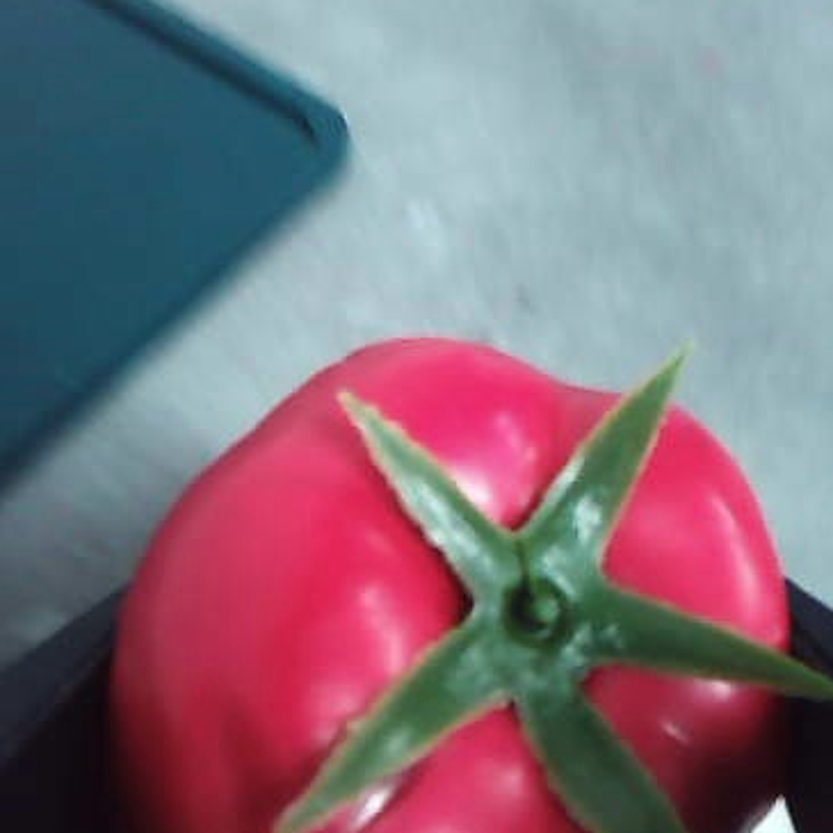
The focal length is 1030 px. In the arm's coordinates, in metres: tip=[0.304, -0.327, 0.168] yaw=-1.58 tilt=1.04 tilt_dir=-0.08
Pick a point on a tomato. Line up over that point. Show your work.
Tomato: at (364, 715)
Where the gripper would land: (463, 606)
Error right in the image ~ -0.012 m
Error up in the image ~ -0.025 m
Image right, in the arm's axes = (cos(yaw), sin(yaw)) = (cos(-1.58), sin(-1.58)) = (-0.009, -1.000)
Image up, in the arm's axes = (-sin(yaw), cos(yaw)) = (1.000, -0.009)
Move = error right * image right + error up * image up = -0.012 * (-0.009, -1.000) + (-0.025) * (1.000, -0.009) = (-0.025, 0.012) m
Goal = tip + move = (0.304, -0.327) + (-0.025, 0.012) = (0.279, -0.315) m
Distance to move = sqrt((-0.025)**2 + 0.012**2) = 0.028 m
Lined up before the move (within 0.02 m)? 0.028 >= 0.02, so no
